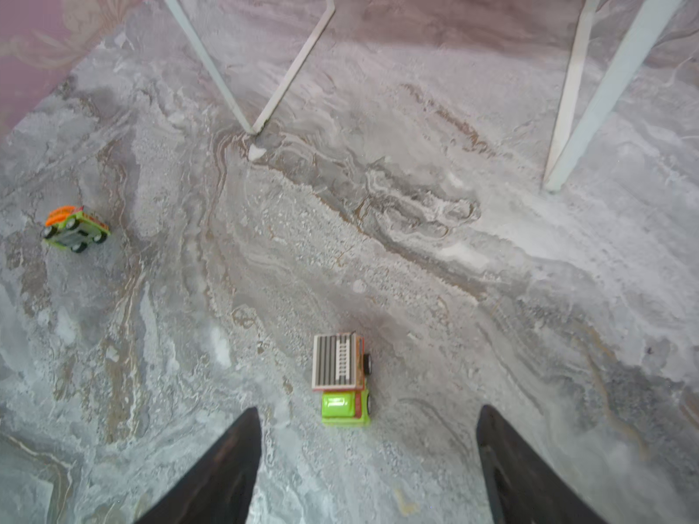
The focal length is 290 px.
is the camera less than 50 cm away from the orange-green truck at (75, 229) Yep.
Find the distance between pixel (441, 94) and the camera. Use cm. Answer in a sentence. In this image, the depth of pixel (441, 94) is roughly 28.0 cm.
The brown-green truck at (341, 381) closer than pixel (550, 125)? Yep.
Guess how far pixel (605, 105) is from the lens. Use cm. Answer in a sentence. The camera is separated from pixel (605, 105) by 15.1 cm.
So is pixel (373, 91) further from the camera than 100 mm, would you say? Yep.
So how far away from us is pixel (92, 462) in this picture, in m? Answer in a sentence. Pixel (92, 462) appears at a camera distance of 0.222 m.
